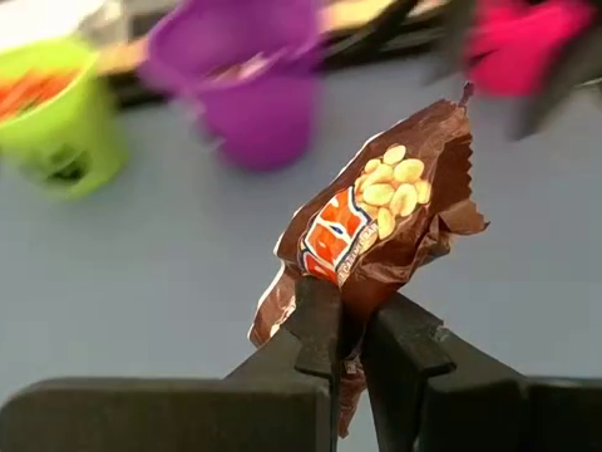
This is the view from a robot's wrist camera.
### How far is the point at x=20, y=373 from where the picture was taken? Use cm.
approx. 34.1 cm

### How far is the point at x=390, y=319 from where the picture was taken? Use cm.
approx. 7.7 cm

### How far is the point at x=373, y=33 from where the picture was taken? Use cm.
approx. 50.5 cm

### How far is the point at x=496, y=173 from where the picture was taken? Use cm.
approx. 38.7 cm

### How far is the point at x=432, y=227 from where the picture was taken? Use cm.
approx. 9.3 cm

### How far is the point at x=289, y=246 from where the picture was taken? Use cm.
approx. 10.5 cm

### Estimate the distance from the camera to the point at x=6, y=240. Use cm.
approx. 43.5 cm

